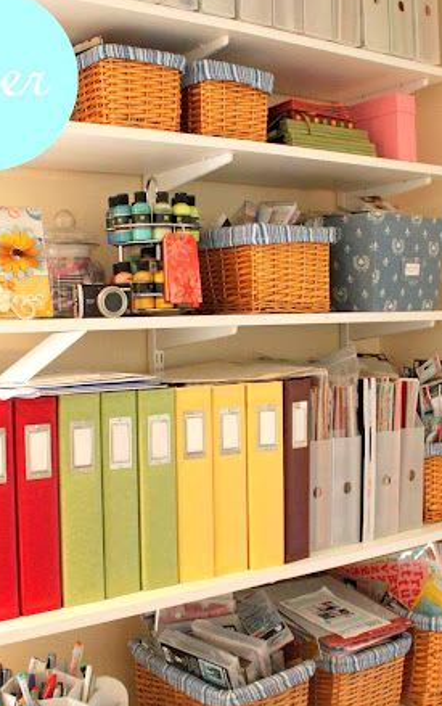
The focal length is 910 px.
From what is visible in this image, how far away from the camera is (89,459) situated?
1541mm

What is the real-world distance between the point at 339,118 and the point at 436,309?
55 centimetres

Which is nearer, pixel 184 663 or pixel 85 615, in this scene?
pixel 85 615

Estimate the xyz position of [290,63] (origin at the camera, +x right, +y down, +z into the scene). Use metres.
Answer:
(0.15, -0.62, 1.95)

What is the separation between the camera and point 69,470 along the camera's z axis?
60.0 inches

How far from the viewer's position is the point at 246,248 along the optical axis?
177 centimetres

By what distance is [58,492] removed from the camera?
4.97 ft

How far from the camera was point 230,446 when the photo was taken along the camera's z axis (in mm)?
1698

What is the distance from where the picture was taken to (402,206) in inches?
93.3

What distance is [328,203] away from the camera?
90.1 inches

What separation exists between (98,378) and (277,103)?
871 mm

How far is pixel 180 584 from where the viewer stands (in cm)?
164

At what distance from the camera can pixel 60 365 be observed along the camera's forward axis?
6.06 feet

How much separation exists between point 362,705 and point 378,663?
93mm

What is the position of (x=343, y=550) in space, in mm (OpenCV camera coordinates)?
(247, 400, 1855)

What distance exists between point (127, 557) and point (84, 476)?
0.17m

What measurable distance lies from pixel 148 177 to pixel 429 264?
0.65 meters

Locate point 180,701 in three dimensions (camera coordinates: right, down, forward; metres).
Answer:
(-0.08, 0.66, 1.75)

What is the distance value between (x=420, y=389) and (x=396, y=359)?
0.35m
